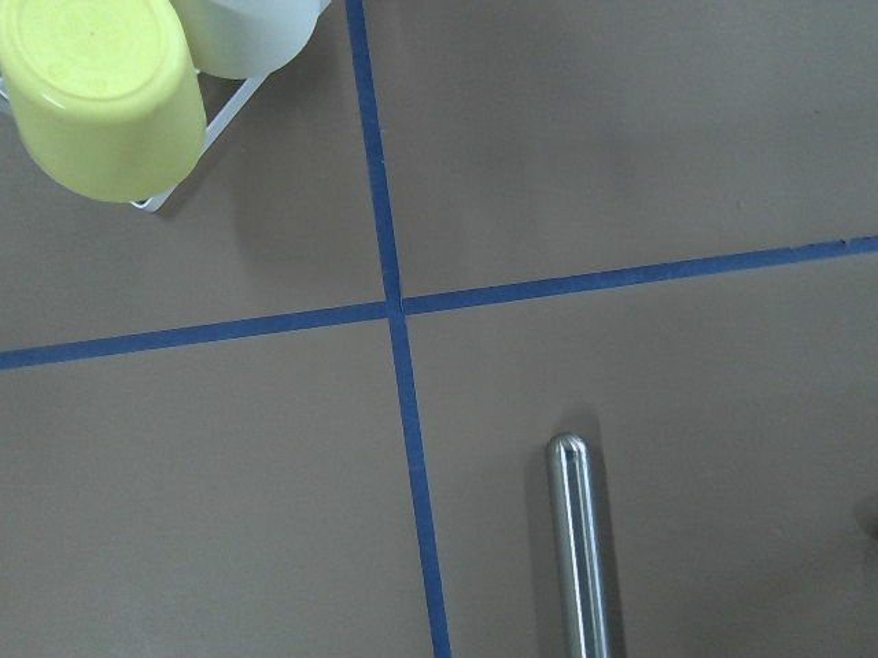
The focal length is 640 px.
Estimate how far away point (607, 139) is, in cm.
36.6
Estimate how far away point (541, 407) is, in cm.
36.8
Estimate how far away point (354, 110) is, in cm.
36.1
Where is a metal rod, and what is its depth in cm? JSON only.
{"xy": [568, 455], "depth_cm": 35.5}
